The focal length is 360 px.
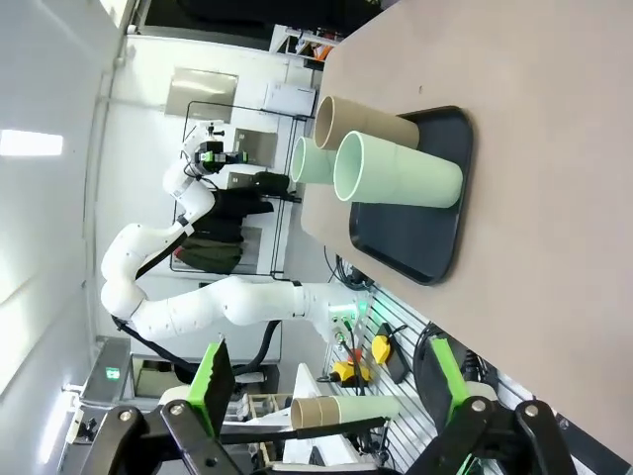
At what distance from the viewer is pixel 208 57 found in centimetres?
372.8

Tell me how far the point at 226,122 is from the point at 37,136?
2263mm

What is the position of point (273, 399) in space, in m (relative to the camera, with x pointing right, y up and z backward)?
(-0.487, -1.551, -3.408)

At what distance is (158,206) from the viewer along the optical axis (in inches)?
153.11

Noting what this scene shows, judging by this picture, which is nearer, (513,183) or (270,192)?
(513,183)

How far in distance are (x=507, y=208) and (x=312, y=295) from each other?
684mm

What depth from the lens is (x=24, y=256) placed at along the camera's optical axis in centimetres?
205.8

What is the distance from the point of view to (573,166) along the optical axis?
0.965ft

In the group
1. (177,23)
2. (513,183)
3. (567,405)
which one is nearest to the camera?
(567,405)

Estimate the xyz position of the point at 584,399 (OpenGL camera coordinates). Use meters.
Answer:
(0.250, -0.145, -0.254)

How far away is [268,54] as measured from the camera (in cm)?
392.5

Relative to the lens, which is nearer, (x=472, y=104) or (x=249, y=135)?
(x=472, y=104)

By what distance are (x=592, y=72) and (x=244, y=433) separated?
830 mm

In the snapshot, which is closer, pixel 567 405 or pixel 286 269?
pixel 567 405

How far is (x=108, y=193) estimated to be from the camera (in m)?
3.681

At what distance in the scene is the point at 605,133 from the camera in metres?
0.253

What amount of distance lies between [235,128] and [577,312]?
4165 millimetres

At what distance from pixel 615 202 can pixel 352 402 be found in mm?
677

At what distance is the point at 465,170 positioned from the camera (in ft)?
1.482

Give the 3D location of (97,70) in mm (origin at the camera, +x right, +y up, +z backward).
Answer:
(-2360, 1850, -2947)

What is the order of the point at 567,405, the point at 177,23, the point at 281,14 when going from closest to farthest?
the point at 567,405 < the point at 281,14 < the point at 177,23

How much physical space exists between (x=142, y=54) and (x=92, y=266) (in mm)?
2598

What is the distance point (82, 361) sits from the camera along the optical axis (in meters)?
3.400
